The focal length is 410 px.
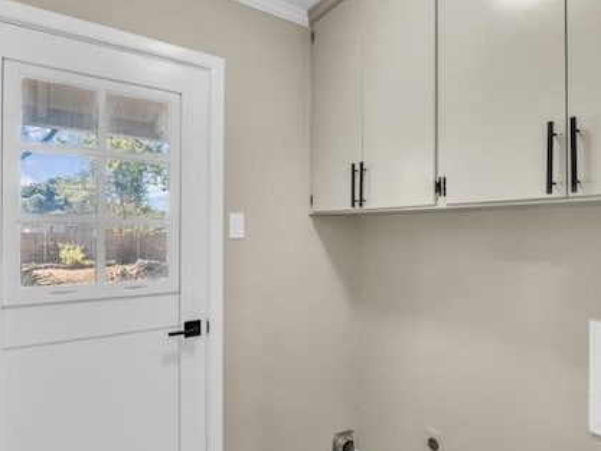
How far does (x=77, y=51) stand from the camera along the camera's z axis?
1.65 meters

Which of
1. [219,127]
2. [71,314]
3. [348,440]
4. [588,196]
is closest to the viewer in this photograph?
[588,196]

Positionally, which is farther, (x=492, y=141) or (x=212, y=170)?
(x=212, y=170)

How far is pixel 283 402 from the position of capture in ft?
6.99

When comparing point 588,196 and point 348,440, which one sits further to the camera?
point 348,440

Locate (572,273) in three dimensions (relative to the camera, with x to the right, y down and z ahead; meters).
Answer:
(0.94, 0.16, 1.36)

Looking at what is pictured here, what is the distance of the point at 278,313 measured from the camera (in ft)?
6.94

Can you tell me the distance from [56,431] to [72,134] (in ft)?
3.67

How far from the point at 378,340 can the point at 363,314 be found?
168 millimetres

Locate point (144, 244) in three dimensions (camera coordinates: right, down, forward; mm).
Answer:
(-642, 78, 1784)

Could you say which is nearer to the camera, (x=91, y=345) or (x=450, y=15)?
(x=450, y=15)

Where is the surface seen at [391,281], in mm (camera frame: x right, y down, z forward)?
(479, 293, 2118)

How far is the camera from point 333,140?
6.63ft

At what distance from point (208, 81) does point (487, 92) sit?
48.3 inches

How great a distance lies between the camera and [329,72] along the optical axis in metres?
2.06

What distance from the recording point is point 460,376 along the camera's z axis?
176 centimetres

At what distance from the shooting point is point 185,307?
1863mm

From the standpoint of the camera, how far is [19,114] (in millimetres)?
1554

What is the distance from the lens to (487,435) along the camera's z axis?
164 centimetres

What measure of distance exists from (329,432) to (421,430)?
559 millimetres

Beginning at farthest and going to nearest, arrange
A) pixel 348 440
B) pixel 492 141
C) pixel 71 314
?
1. pixel 348 440
2. pixel 71 314
3. pixel 492 141

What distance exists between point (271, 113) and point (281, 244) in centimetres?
67

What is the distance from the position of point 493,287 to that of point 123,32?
1.82 m
